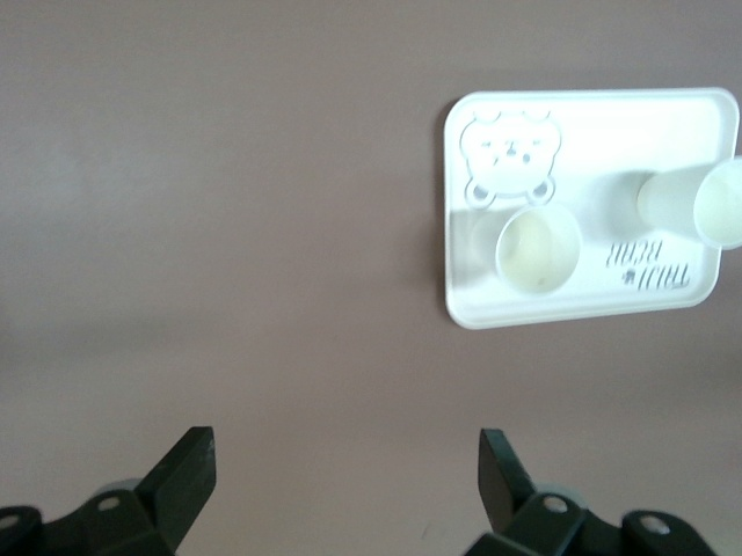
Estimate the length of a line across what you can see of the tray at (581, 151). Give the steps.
True size ≈ 22.6 cm
Edge pixels: (590, 91), (593, 315)
Size in pixels = √((593 - 590)² + (315 - 91)²) = 224 px
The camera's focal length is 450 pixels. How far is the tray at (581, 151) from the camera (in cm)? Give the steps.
Depth = focal length · true size / size in pixels = 450 · 22.6 / 224 = 45.4 cm
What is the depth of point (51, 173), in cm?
36.5
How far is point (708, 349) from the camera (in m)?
0.516
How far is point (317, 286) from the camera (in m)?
0.423
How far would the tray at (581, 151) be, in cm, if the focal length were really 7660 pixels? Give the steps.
Depth = focal length · true size / size in pixels = 7660 · 22.6 / 224 = 772.8 cm
